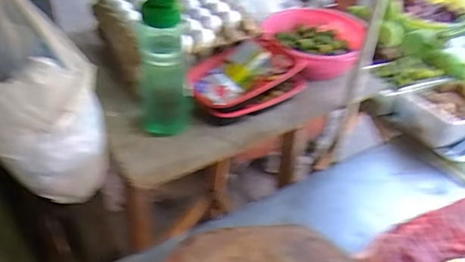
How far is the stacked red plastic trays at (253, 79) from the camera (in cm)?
86.6
